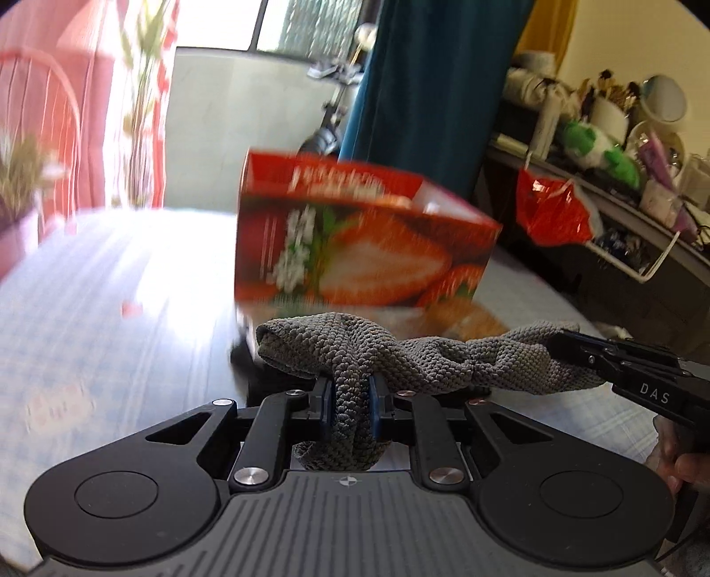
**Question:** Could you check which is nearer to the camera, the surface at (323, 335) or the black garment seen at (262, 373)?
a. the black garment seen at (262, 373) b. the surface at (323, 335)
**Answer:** b

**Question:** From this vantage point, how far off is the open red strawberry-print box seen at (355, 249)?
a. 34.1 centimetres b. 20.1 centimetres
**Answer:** a

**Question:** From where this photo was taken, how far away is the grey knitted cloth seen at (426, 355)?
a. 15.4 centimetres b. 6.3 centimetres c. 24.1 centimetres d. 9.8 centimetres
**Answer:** a

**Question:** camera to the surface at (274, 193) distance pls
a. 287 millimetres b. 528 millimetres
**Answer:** a

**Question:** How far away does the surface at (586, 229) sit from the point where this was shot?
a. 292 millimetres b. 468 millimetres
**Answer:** b

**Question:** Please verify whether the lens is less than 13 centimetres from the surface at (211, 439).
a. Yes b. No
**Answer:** a

